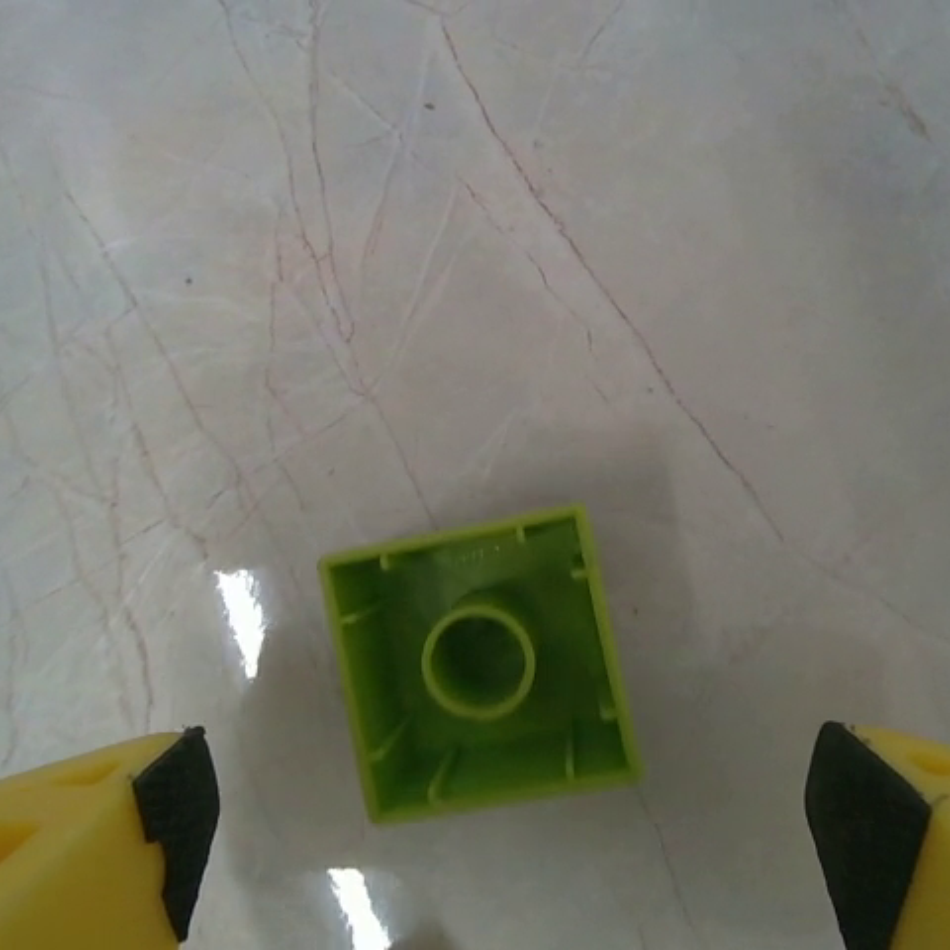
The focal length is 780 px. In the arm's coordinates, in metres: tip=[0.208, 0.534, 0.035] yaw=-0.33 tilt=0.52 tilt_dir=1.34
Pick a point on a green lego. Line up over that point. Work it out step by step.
Green lego: pixel (491, 713)
Going straight down, the gripper lands at: (509, 771)
Offset right in the image ≈ -0.002 m
Offset up in the image ≈ 0.008 m
Image right, in the arm's axes = (cos(yaw), sin(yaw)) = (cos(-0.33), sin(-0.33)) = (0.946, -0.324)
Image up, in the arm's axes = (-sin(yaw), cos(yaw)) = (0.324, 0.946)
Move = offset right · image right + offset up · image up = -0.002 · (0.946, -0.324) + 0.008 · (0.324, 0.946) = (0.001, 0.008) m
Goal = tip + move = (0.208, 0.534) + (0.001, 0.008) = (0.209, 0.542) m
Distance to move = √(0.001² + 0.008²) = 0.008 m
Lined up to begin with (within 0.02 m)? 0.008 < 0.02, so yes
